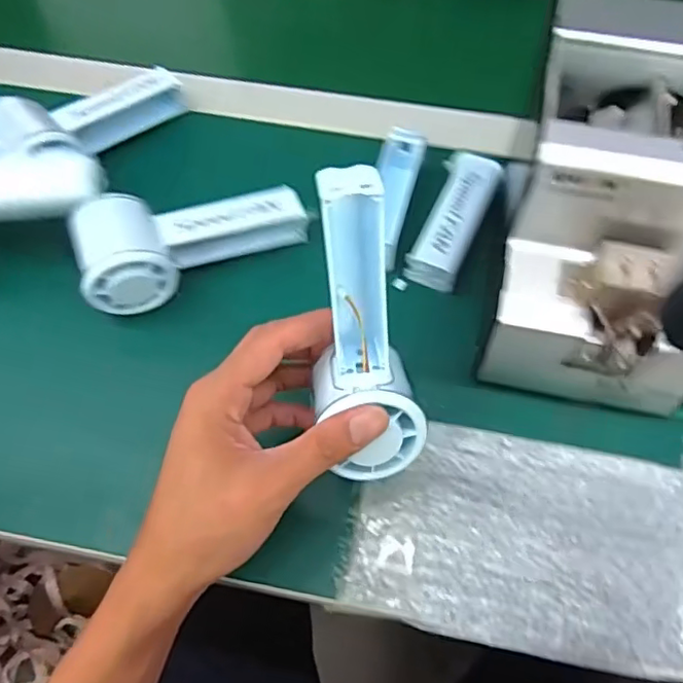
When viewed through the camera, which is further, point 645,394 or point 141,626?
point 645,394

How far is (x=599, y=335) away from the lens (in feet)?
1.099

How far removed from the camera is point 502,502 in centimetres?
36.5

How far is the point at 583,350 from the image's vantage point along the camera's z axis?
0.344 meters

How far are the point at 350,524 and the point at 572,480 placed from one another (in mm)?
136

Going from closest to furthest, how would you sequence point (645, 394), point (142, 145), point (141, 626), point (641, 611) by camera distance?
point (141, 626), point (641, 611), point (645, 394), point (142, 145)

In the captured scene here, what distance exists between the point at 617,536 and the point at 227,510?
22.7cm

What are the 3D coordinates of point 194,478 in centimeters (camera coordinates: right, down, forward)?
(-6.8, 6.5, 29.0)

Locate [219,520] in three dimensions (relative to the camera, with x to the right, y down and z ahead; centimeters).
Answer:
(-5.5, 8.2, 28.1)

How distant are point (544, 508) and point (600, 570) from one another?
45 millimetres

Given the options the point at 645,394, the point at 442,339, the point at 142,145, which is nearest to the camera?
the point at 645,394

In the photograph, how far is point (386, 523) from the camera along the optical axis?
36.1cm

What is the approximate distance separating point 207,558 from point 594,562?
21.7cm

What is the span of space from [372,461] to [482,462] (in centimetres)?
9.0

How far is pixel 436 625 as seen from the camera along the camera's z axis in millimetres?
333

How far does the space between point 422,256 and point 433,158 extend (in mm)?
94

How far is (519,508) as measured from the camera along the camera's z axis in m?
0.363

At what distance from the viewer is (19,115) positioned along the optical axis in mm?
483

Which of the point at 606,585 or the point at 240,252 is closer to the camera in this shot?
the point at 606,585

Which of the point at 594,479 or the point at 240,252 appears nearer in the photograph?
the point at 594,479

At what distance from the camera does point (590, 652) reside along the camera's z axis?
32.6 cm

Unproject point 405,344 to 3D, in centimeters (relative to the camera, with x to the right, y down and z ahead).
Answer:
(4.7, 0.4, 45.7)

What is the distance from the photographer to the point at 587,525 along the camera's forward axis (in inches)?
14.13
